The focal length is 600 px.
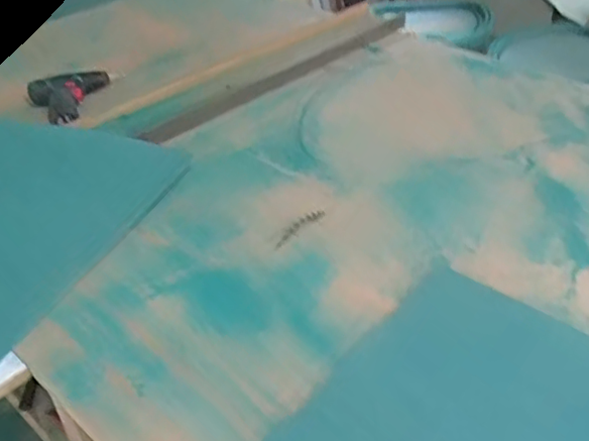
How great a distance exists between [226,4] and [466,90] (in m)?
0.870

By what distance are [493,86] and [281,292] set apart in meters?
0.793

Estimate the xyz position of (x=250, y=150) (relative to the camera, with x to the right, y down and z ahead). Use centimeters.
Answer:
(-8.2, -13.0, 112.3)

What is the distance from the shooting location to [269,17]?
184.1cm

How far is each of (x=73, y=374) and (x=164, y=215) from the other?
311 mm

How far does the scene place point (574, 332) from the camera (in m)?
0.744

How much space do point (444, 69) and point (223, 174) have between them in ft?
2.134

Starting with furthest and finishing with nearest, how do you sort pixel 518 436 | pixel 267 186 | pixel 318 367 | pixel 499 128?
1. pixel 499 128
2. pixel 267 186
3. pixel 318 367
4. pixel 518 436

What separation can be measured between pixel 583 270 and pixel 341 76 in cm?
67.9

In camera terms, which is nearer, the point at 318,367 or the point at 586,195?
the point at 318,367

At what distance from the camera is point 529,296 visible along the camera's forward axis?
0.801 m

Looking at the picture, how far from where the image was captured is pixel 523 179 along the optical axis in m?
1.012

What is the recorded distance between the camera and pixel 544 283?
825mm

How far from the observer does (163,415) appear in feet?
2.207

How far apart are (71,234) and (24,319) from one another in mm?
151

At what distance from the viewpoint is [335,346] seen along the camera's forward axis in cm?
72.9

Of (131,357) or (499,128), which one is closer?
(131,357)

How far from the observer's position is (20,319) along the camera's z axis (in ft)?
2.614

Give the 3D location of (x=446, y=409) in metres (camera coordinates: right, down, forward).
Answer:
(0.168, 0.209, 0.659)

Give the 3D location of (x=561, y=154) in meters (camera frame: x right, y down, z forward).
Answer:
(0.486, -0.120, 1.081)

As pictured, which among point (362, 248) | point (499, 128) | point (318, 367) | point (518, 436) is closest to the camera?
point (518, 436)

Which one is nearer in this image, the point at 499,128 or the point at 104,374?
the point at 104,374

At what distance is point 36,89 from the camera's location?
1.246 meters
